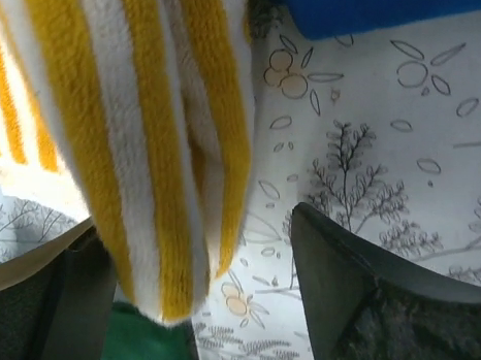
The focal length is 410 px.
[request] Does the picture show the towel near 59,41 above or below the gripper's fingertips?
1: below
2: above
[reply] 2
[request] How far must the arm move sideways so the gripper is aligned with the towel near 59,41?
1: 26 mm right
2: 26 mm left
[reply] 2
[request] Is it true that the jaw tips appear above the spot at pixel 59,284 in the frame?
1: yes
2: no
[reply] 1
